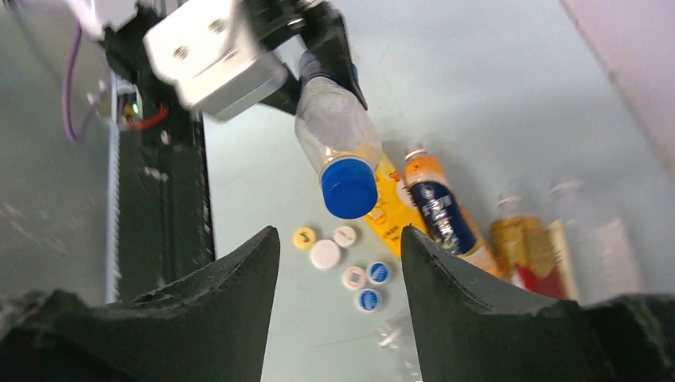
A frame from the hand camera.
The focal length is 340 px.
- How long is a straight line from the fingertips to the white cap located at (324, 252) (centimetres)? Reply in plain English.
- The gap from the gripper tips to the white cap located at (324, 252) is around 31.0 centimetres.
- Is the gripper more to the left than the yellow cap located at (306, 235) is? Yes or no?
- No
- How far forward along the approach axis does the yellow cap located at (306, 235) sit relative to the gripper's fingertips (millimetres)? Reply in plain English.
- Along the gripper's pointing direction, the yellow cap located at (306, 235) lies ahead of the fingertips by 166 millimetres.
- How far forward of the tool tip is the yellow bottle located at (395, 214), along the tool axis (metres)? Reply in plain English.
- Along the gripper's pointing direction, the yellow bottle located at (395, 214) lies ahead of the fingertips by 0.175 metres.
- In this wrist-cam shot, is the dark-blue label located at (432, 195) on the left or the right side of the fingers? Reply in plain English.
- Relative to my fingers, the dark-blue label located at (432, 195) is on my right.
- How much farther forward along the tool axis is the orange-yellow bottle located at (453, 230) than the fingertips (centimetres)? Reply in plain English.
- Depth-wise, along the approach, the orange-yellow bottle located at (453, 230) lies in front of the fingers by 15.2 centimetres.
